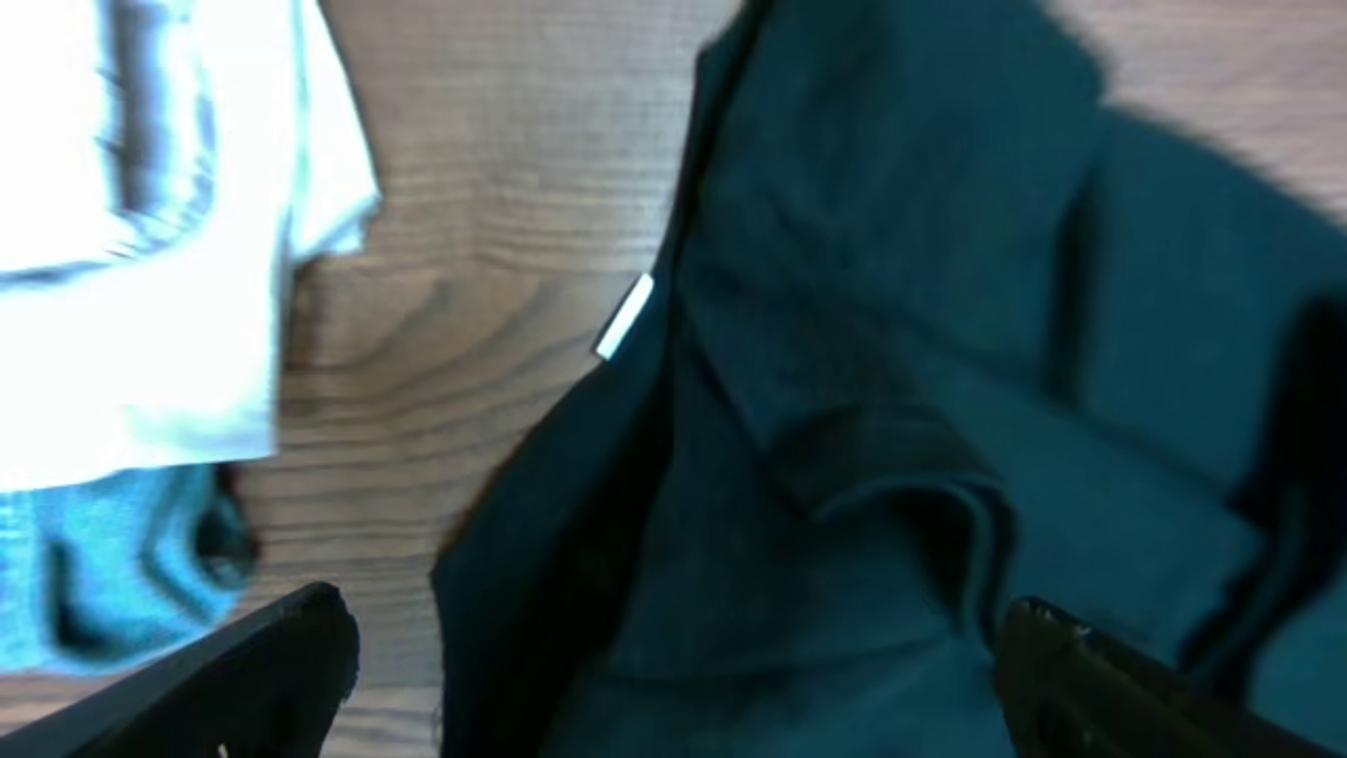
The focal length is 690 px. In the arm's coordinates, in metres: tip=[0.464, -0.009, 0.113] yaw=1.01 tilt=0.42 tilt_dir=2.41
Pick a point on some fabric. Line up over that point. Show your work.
Fabric: pixel (142, 354)
Spot straight below the gripper: (646, 479)
Error right in the image ≈ -0.114 m
Error up in the image ≈ 0.036 m
Image right, in the arm's axes = (cos(yaw), sin(yaw)) = (cos(1.01), sin(1.01)) = (0.532, 0.847)
Image up, in the arm's axes = (-sin(yaw), cos(yaw)) = (-0.847, 0.532)
Move = error right × image right + error up × image up = -0.114 × (0.532, 0.847) + 0.036 × (-0.847, 0.532) = (-0.091, -0.077) m
New position = tip + move = (0.464, -0.009) + (-0.091, -0.077) = (0.373, -0.086) m
Length of the move = √((-0.091)² + (-0.077)²) = 0.119 m
Lined up before moving (within 0.02 m)? 0.119 ≥ 0.02, so no
